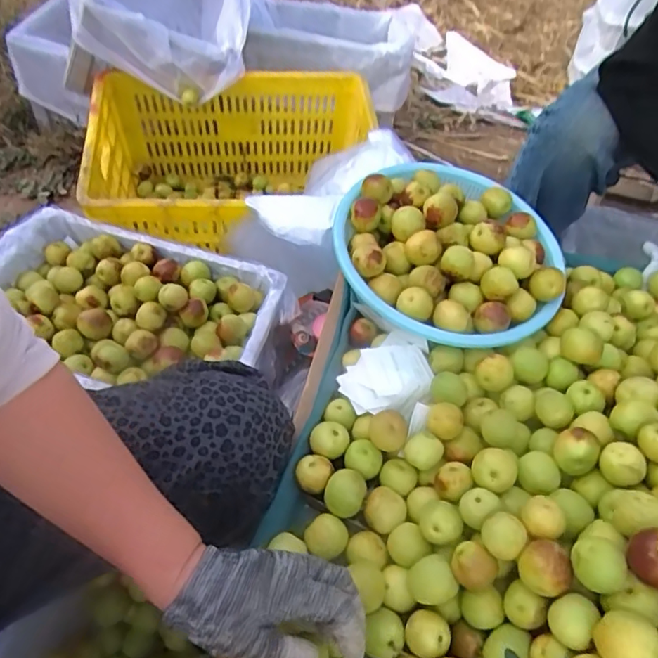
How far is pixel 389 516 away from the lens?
1.620 ft

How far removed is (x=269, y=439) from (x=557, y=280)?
0.350 meters

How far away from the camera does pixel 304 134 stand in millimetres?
1201

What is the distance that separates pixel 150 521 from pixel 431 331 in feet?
1.057

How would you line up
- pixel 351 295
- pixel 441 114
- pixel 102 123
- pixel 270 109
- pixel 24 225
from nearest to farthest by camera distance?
1. pixel 351 295
2. pixel 24 225
3. pixel 102 123
4. pixel 270 109
5. pixel 441 114

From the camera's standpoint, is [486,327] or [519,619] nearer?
[519,619]

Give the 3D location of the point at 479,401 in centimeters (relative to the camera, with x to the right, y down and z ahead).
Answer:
(15.1, 7.3, 54.9)

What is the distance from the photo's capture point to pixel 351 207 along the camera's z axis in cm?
64.0

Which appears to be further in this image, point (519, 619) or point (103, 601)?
point (103, 601)

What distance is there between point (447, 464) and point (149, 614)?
17.23 inches

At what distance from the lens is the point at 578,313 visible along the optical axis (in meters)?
0.611

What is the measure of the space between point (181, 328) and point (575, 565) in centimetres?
59.9

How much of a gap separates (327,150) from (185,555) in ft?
3.398

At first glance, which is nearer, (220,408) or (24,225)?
(220,408)

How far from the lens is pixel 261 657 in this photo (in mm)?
349

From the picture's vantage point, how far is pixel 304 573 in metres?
0.381

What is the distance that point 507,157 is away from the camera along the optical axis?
59.72 inches

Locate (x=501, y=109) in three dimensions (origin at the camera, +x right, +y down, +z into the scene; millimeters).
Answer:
(586, -745, 1850)

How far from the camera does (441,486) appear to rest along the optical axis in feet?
1.619

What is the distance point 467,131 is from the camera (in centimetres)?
157.6

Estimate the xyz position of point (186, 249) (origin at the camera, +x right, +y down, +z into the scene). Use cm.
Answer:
(-22.8, -12.8, 87.4)

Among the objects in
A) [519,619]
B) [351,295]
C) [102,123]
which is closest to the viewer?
[519,619]

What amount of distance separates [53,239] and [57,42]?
20.27 inches
